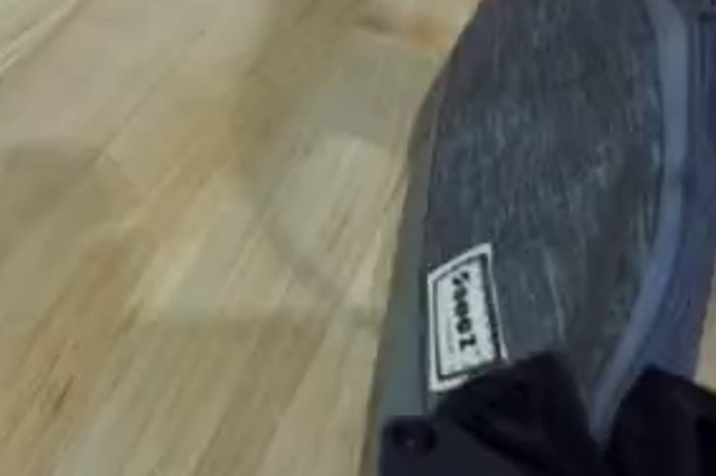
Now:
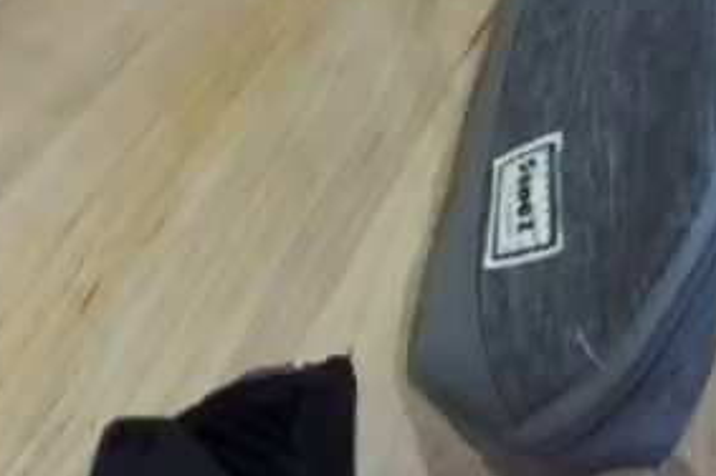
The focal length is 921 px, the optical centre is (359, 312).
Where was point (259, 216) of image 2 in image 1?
[229, 304]
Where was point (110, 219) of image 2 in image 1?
[82, 315]
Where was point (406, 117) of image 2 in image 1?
[371, 197]
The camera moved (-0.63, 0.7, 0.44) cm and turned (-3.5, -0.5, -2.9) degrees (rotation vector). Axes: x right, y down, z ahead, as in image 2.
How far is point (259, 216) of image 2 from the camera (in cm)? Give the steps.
Same point in image 1: (229, 304)
Lens distortion: small
With the camera's turn undone = (229, 304) rotated by (3.5, 0.5, 2.9) degrees = (239, 241)
Parallax in y = 241 − 216 = 25 px
Pixels from centre = 241 − 312 = -71 px
Depth = (focal length × move down − pixels from centre × move ahead) / parallax = (921 × 0.7 − (-71) × 0.44) / 25 = (644.7 − (-31.24)) / 25 = 675.94 / 25 = 27.0 cm
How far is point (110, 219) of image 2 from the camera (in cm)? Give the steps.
Same point in image 1: (82, 315)
Lens distortion: small
With the camera's turn undone = (82, 315) rotated by (3.5, 0.5, 2.9) degrees = (92, 245)
Parallax in y = 245 − 219 = 26 px
Pixels from centre = 245 − 312 = -67 px
Depth = (focal length × move down − pixels from centre × move ahead) / parallax = (921 × 0.7 − (-67) × 0.44) / 26 = (644.7 − (-29.48)) / 26 = 674.18 / 26 = 25.9 cm
